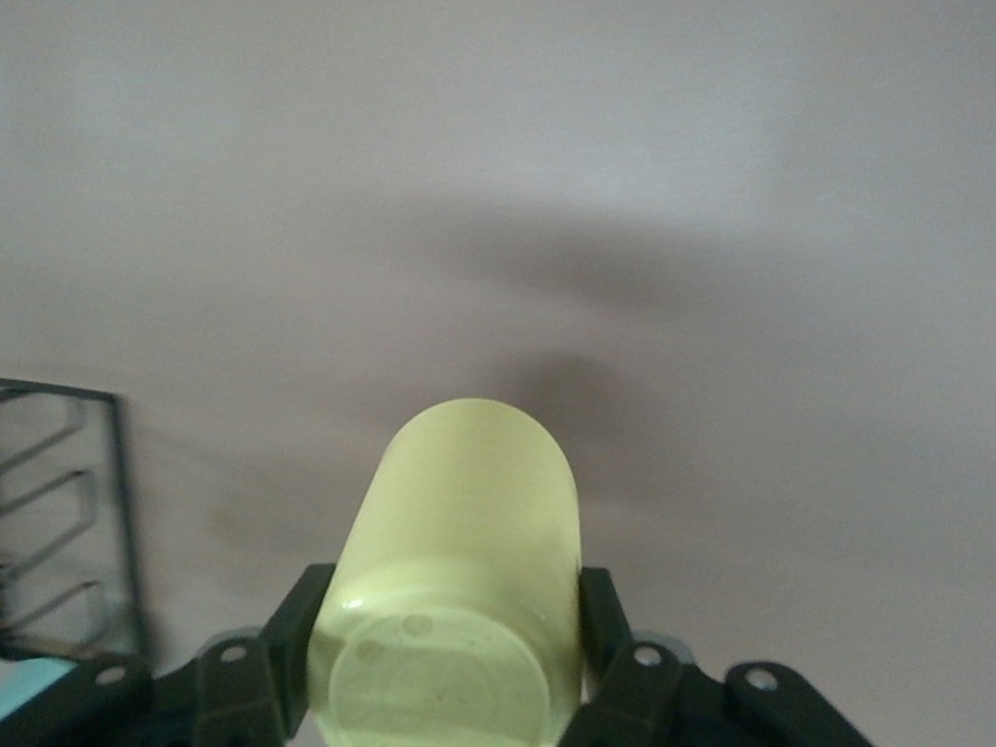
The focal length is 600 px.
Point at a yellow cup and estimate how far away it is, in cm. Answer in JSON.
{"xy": [447, 637], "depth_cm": 11.0}
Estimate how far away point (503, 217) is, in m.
0.319
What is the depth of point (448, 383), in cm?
34.9
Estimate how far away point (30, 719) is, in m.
0.095
